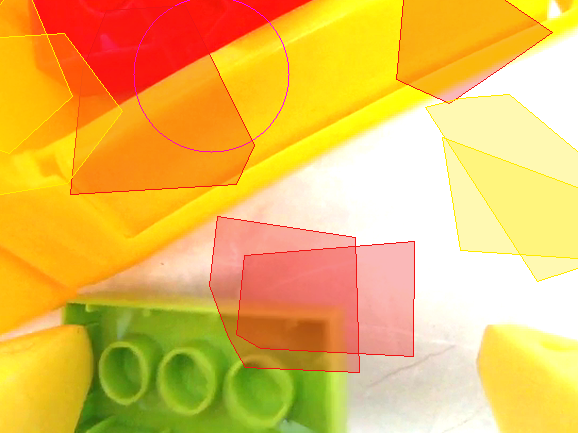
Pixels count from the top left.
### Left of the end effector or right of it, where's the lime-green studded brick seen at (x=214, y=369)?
left

